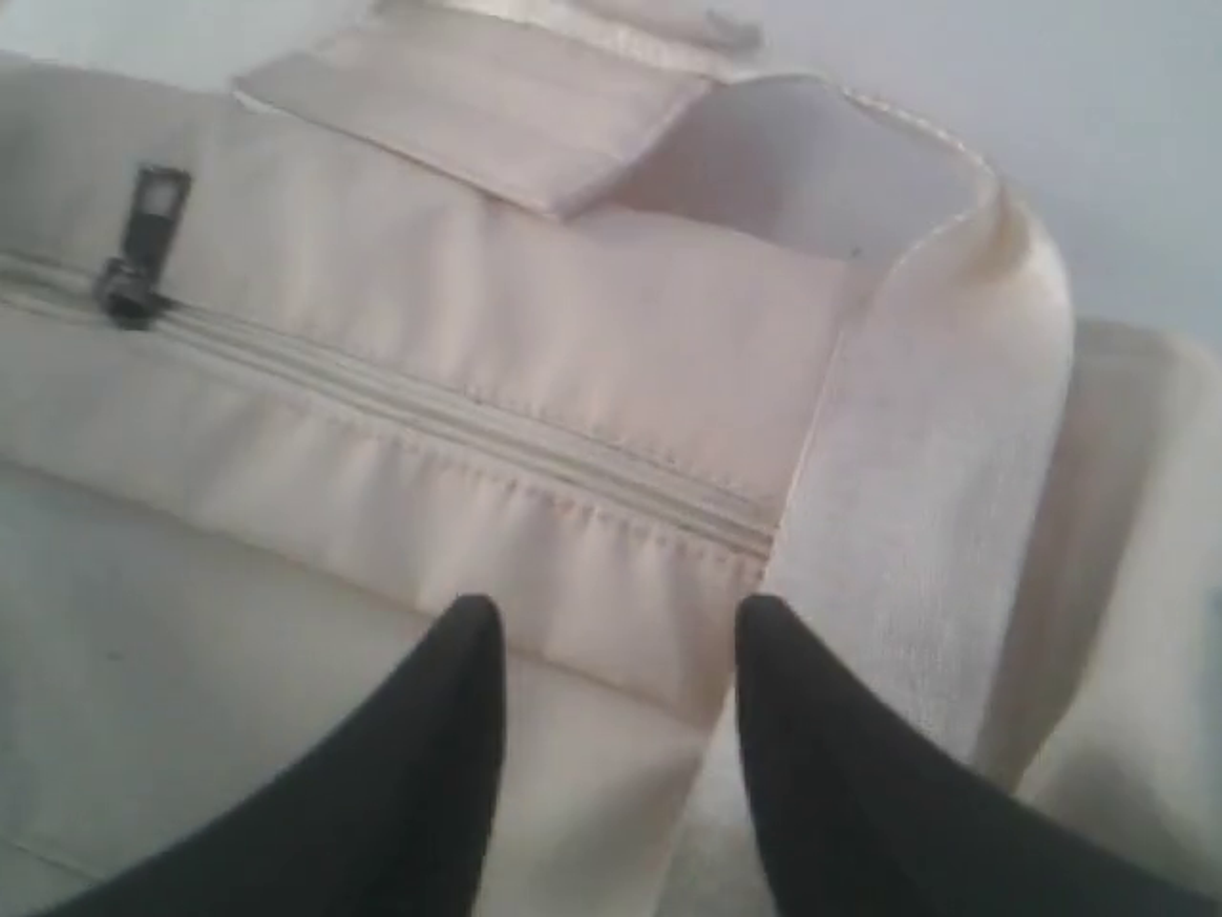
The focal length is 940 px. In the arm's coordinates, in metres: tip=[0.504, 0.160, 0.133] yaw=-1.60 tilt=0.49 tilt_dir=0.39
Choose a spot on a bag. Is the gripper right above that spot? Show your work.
Bag: at (472, 348)
Where the gripper would land: (670, 632)
Error right in the image: about -0.041 m
Error up in the image: about 0.053 m
Image right, in the arm's axes = (cos(yaw), sin(yaw)) = (cos(-1.60), sin(-1.60)) = (-0.029, -1.000)
Image up, in the arm's axes = (-sin(yaw), cos(yaw)) = (1.000, -0.029)
Move = error right * image right + error up * image up = -0.041 * (-0.029, -1.000) + 0.053 * (1.000, -0.029) = (0.054, 0.039) m
Target = tip + move = (0.504, 0.160) + (0.054, 0.039) = (0.558, 0.199) m
Length of the move = sqrt(0.054^2 + 0.039^2) = 0.067 m
Lined up (within 0.02 m)? 0.067 >= 0.02, so no
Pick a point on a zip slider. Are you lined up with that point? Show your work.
Zip slider: at (125, 291)
Where the gripper would land: (670, 632)
Error right in the image: about -0.116 m
Error up in the image: about 0.065 m
Image right, in the arm's axes = (cos(yaw), sin(yaw)) = (cos(-1.60), sin(-1.60)) = (-0.029, -1.000)
Image up, in the arm's axes = (-sin(yaw), cos(yaw)) = (1.000, -0.029)
Move = error right * image right + error up * image up = -0.116 * (-0.029, -1.000) + 0.065 * (1.000, -0.029) = (0.068, 0.114) m
Target = tip + move = (0.504, 0.160) + (0.068, 0.114) = (0.572, 0.274) m
Length of the move = sqrt(0.068^2 + 0.114^2) = 0.133 m
Lined up (within 0.02 m)? 0.133 >= 0.02, so no
